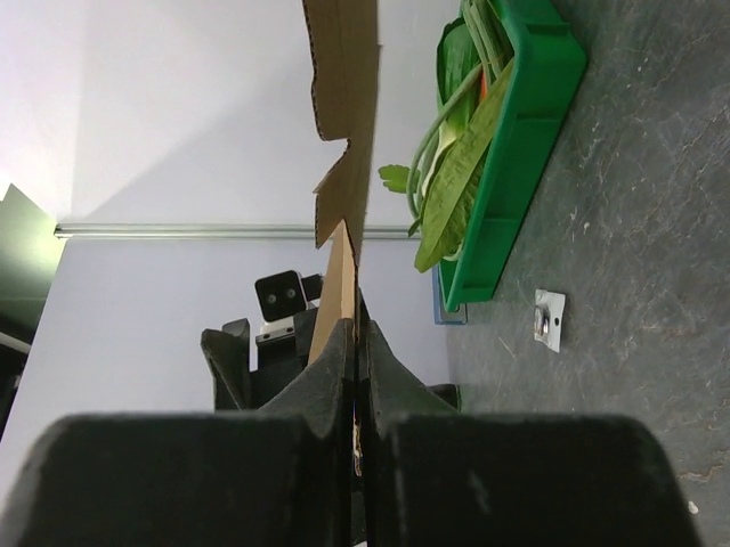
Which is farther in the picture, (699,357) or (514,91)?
(514,91)

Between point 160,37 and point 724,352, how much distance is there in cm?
73.5

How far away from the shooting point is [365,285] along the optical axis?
1.06 m

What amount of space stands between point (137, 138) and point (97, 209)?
11.78 inches

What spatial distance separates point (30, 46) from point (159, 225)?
488 mm

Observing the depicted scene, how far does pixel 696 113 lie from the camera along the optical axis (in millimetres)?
241

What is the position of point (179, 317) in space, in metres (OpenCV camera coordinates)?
(-0.418, 0.098, 1.013)

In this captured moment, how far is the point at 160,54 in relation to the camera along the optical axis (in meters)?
0.66

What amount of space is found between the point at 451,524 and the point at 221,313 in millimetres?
1046

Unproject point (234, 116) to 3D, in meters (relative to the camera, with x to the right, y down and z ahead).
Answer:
(-0.225, -0.275, 0.777)

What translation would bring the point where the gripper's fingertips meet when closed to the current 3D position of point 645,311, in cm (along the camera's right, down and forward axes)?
(18.4, 0.6, 13.5)

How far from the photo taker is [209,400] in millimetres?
934

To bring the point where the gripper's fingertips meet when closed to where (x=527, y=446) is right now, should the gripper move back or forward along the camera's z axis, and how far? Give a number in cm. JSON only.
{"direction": "back", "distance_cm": 11.7}

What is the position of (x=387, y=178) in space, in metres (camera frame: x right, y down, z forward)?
(0.041, -0.161, 0.751)

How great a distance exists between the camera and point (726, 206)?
221 mm

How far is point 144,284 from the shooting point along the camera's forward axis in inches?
40.91

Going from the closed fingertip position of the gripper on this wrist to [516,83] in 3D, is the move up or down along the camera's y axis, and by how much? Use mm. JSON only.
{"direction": "up", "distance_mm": 169}

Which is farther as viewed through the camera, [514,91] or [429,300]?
[429,300]

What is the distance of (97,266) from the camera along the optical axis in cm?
104.9

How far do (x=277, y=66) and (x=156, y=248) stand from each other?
59.9 cm

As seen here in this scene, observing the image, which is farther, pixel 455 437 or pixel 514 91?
pixel 514 91

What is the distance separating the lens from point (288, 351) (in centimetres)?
35.9

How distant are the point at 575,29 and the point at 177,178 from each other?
2.608ft

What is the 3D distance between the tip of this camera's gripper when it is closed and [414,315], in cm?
89.5

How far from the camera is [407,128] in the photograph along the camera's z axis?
0.80 metres

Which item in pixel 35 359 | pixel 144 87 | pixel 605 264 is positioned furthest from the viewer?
pixel 35 359

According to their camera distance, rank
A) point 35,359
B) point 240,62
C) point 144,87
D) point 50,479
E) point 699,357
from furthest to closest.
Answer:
point 35,359 → point 144,87 → point 240,62 → point 699,357 → point 50,479
